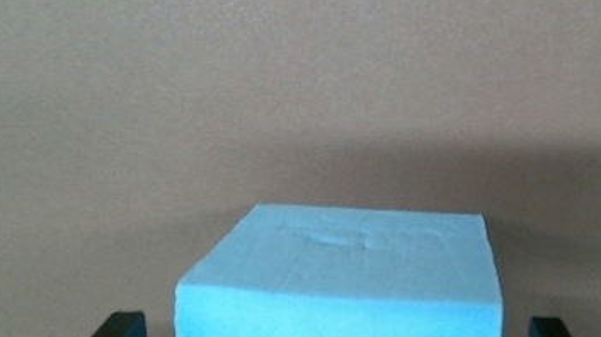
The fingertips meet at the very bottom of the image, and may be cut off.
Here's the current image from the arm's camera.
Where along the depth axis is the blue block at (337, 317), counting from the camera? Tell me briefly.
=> Estimated at 11.9 cm.
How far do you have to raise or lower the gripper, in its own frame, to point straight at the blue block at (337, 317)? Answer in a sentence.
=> Nudge it 2.4 cm up.
